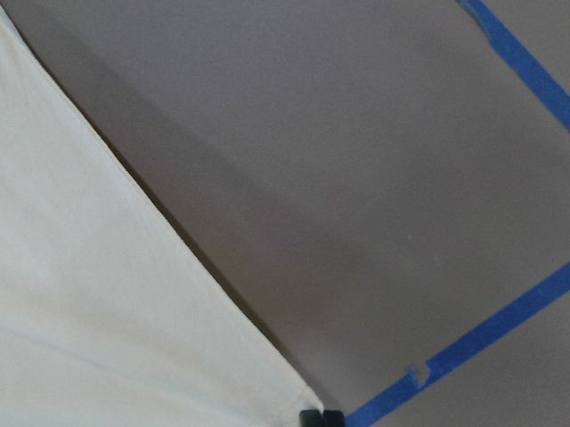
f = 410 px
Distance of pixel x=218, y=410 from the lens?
Around 198 mm
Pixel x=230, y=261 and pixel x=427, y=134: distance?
Around 116 mm
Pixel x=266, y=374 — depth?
Around 191 mm
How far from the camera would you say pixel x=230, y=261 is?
Around 215 mm
